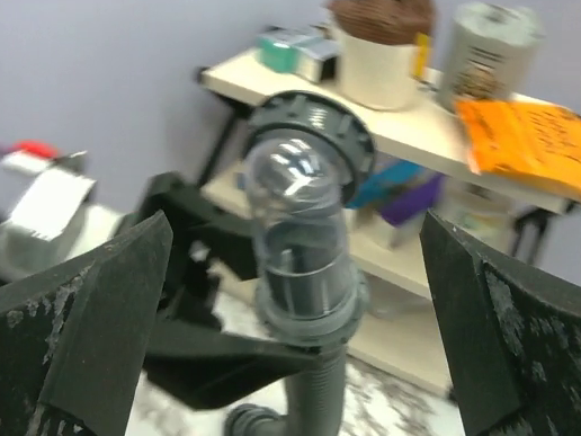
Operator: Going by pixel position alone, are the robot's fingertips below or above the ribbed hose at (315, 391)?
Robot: above
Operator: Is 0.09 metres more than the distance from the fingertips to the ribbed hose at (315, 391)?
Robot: nope
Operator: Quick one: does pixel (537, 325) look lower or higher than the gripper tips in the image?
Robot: lower
